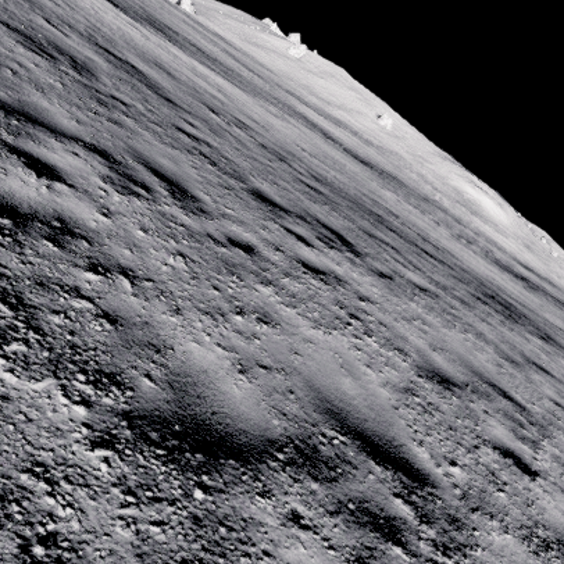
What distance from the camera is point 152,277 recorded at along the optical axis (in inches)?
145

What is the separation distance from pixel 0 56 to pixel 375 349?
6.23m

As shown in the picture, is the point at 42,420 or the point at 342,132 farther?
the point at 342,132

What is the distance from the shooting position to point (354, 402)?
4.06 m

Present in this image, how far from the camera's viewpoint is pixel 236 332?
12.5 ft

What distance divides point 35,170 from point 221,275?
194 centimetres

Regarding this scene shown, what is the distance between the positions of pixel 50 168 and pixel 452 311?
807 cm

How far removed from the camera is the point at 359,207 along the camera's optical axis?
45.1 feet

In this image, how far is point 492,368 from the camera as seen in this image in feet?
25.4

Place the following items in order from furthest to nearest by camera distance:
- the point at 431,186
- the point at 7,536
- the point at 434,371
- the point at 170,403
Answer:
1. the point at 431,186
2. the point at 434,371
3. the point at 170,403
4. the point at 7,536

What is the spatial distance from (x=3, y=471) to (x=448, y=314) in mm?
8466

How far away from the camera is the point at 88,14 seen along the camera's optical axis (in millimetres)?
13416

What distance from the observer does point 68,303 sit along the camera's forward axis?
2837 millimetres

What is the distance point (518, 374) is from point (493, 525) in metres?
5.42

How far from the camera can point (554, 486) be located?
523cm

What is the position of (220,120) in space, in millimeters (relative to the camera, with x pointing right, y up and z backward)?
(-1700, 4512, -11893)

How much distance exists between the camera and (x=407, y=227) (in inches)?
667

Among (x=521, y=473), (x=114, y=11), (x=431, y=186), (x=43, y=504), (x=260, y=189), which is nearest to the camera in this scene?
(x=43, y=504)

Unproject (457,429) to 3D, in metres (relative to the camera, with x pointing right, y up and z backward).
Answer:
(1.87, -1.54, -4.89)

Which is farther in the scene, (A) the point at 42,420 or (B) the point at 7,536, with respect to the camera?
(A) the point at 42,420

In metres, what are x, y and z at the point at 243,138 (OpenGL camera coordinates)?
(-1.03, 3.96, -11.77)

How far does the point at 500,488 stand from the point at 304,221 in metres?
5.24

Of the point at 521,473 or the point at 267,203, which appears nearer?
the point at 521,473
